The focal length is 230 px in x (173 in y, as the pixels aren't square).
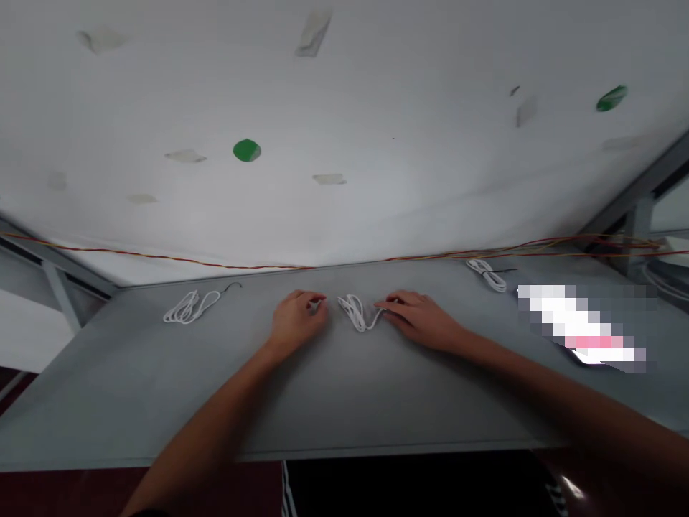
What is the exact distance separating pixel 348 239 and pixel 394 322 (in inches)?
9.50

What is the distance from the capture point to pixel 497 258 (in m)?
0.53

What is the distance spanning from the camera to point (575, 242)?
577 mm

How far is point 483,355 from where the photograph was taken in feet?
1.05

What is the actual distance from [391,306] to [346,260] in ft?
0.66

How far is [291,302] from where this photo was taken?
1.201 feet

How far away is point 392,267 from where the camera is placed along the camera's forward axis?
566mm

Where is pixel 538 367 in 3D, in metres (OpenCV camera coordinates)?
(0.237, 0.179, 0.311)

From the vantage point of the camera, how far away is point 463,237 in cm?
52.5

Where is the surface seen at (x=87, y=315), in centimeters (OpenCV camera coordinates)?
(-61.7, 18.1, 49.5)

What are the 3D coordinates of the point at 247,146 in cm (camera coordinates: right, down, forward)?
(-13.7, -21.0, 31.0)

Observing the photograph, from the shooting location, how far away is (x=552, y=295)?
1.833 ft

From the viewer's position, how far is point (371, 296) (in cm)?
48.0

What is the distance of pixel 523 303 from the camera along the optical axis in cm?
43.3
